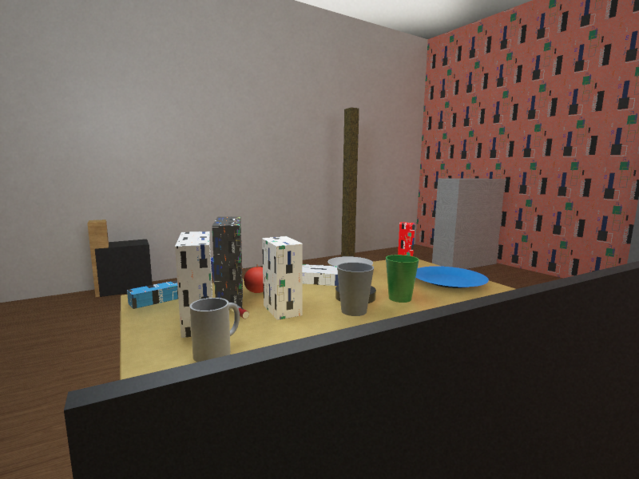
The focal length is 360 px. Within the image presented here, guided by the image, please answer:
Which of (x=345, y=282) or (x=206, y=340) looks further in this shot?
(x=345, y=282)

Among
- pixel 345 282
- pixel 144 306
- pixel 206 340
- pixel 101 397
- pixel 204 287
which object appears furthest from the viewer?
pixel 144 306

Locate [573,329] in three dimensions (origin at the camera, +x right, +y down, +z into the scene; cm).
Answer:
(33.3, 11.8, 47.4)

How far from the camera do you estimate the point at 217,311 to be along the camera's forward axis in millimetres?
627

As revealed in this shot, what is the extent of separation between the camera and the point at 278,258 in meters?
0.799

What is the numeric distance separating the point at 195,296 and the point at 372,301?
44.9 cm

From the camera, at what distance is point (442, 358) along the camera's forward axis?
35.9cm

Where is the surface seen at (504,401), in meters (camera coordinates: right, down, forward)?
(0.218, 0.190, 0.425)

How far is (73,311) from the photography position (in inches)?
95.09

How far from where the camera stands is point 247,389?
0.857 ft

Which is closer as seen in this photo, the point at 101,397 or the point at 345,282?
the point at 101,397

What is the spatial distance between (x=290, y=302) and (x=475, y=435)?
1.622 feet

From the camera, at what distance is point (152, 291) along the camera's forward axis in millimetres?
906

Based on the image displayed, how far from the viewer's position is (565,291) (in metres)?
0.448

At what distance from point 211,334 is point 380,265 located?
2.636ft

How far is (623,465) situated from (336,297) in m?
0.640

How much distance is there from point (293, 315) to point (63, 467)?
0.993 metres

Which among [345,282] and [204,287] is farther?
[345,282]

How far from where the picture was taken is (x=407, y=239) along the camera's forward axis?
3.594 feet

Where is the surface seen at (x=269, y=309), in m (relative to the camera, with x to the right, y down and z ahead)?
(-0.120, 0.168, 0.869)

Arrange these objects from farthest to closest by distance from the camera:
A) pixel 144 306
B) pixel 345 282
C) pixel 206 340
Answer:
pixel 144 306
pixel 345 282
pixel 206 340

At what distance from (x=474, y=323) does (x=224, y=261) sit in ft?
2.040

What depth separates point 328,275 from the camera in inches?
42.22
